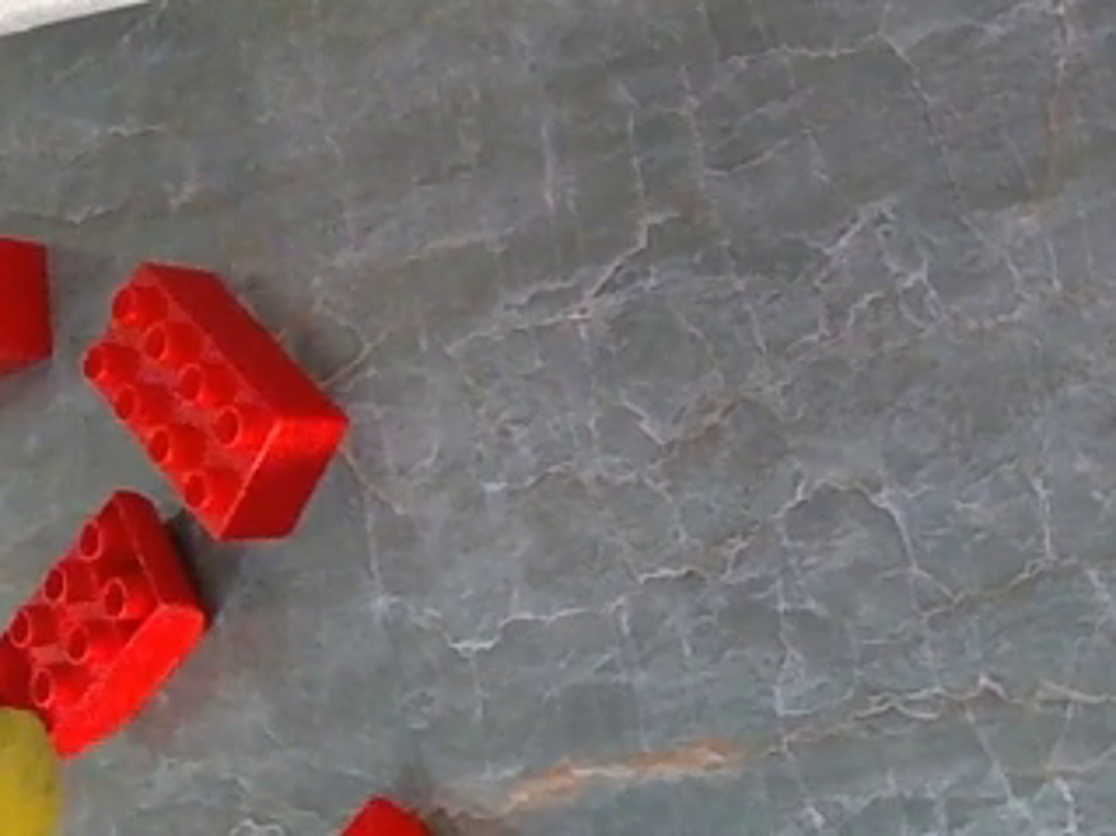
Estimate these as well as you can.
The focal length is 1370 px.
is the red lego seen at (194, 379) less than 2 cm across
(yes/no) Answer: no
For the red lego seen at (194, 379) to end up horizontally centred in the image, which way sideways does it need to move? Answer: right
